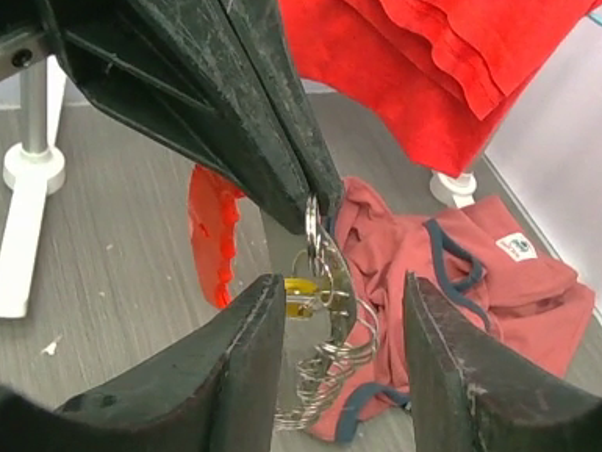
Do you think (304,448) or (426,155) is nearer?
(304,448)

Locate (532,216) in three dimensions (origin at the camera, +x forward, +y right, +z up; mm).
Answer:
(838, 325, 13)

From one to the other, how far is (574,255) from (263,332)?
0.759 metres

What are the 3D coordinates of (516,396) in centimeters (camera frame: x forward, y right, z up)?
(7.3, 2.6, -2.1)

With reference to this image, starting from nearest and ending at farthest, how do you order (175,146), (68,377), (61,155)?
(175,146)
(68,377)
(61,155)

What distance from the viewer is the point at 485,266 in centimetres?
68.0

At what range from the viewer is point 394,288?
62.1 cm

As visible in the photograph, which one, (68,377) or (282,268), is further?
(68,377)

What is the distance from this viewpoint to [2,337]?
1.832ft

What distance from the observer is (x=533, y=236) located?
2.657 feet

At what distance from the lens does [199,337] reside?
104mm

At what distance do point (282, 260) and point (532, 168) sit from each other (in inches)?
28.95

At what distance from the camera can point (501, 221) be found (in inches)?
29.25

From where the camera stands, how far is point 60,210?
25.89 inches

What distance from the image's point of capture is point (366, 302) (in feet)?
2.044

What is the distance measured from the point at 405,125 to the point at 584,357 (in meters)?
0.343

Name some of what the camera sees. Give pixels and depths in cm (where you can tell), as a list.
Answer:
- pink garment (485, 288): 67.4 cm
- silver ring (315, 219)

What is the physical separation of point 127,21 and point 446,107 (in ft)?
1.550
